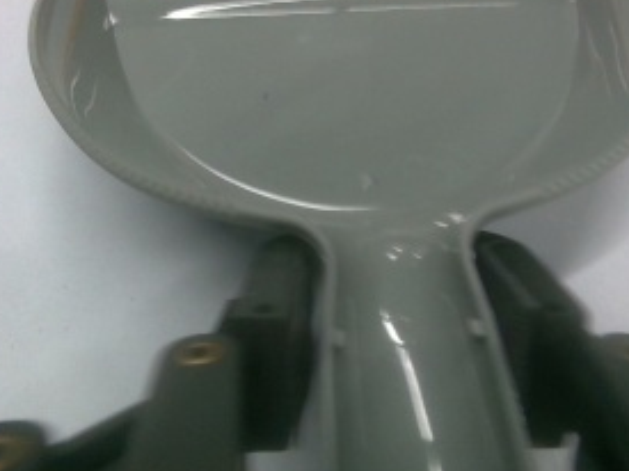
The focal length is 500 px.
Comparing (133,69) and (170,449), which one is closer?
(170,449)

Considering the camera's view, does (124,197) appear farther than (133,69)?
No

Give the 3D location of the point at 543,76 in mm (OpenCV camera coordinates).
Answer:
(75, -52, 159)

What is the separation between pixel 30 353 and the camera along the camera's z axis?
0.12 meters

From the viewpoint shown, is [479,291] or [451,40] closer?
[479,291]

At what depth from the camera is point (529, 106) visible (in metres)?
0.15

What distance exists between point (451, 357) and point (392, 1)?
137mm

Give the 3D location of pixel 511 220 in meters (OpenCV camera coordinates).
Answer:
(0.048, -0.004, 0.118)

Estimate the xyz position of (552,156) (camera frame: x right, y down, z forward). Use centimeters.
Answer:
(6.4, -2.1, 13.0)

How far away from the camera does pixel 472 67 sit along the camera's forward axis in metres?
0.16

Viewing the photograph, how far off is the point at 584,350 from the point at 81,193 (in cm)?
13.3

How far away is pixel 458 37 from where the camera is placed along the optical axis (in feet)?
0.56

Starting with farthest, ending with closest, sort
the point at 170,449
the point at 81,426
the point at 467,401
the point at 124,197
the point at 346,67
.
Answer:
the point at 346,67, the point at 124,197, the point at 81,426, the point at 467,401, the point at 170,449

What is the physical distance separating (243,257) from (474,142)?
0.08 m

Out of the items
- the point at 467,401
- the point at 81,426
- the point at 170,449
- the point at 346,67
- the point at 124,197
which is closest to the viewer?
the point at 170,449

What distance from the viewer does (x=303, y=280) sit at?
84 mm

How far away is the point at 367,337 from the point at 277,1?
0.443 feet

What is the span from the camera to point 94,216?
0.461ft

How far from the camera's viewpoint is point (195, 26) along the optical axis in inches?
6.96

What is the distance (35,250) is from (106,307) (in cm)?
2.8

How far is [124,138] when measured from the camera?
0.14 metres

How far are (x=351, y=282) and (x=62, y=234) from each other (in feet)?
0.29

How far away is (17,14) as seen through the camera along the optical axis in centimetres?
19.0
